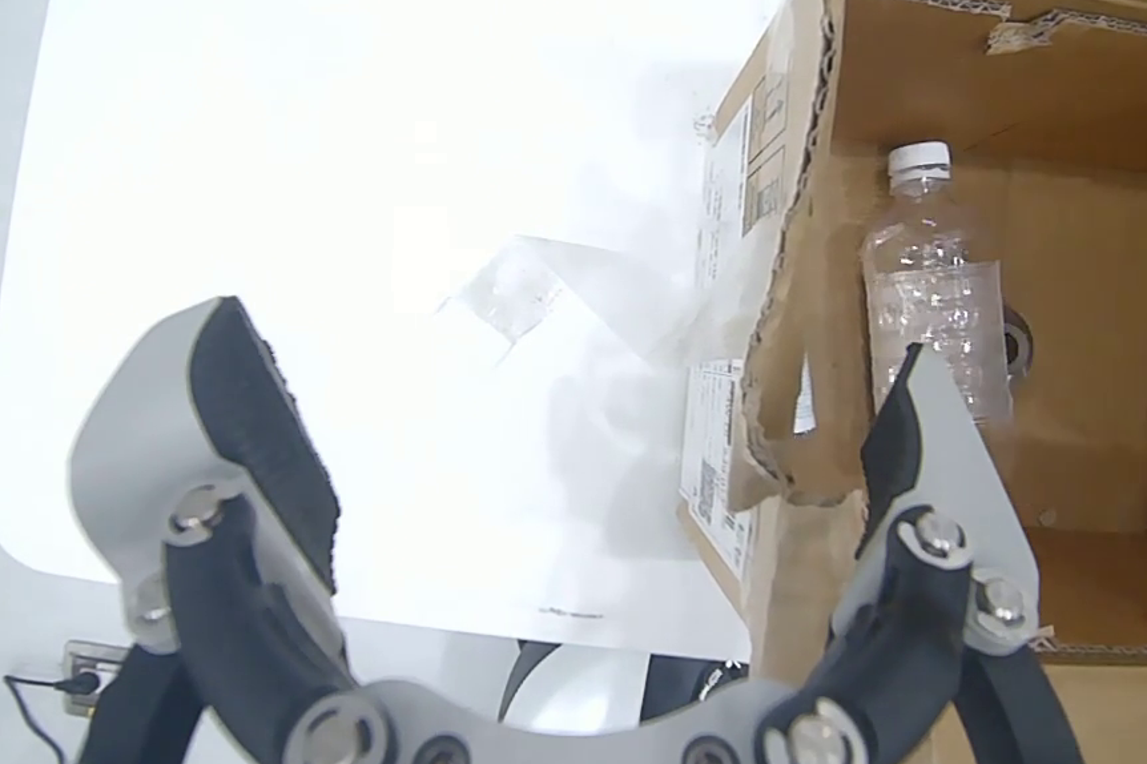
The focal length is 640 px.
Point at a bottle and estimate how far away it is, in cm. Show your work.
Position in the image: (934, 296)
Endpoints: (865, 289), (1000, 278)
Size in the image = √((1000 - 865)² + (289 - 278)²) = 135 px
Actual size ≈ 7.0 cm
Distance = focal length × actual size / size in the image = 640 × 7.0 / 135 = 33.2 cm
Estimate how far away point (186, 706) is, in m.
0.080
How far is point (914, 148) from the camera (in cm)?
35.0
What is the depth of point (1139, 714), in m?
0.198
